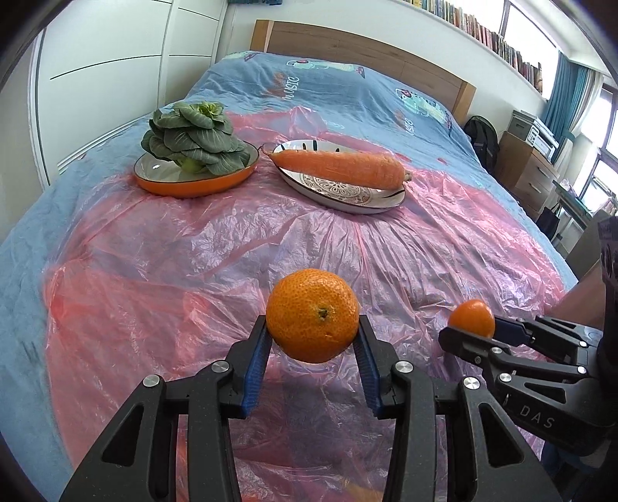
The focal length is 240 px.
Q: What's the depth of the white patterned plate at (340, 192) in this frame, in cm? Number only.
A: 27.4
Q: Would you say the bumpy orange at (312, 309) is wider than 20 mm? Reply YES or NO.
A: YES
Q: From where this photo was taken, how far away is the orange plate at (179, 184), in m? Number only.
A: 0.205
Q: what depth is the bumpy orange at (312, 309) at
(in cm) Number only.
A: 9.4
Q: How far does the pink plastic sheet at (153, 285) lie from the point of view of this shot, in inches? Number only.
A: 5.3
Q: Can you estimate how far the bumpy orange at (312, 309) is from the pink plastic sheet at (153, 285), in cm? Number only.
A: 11.3
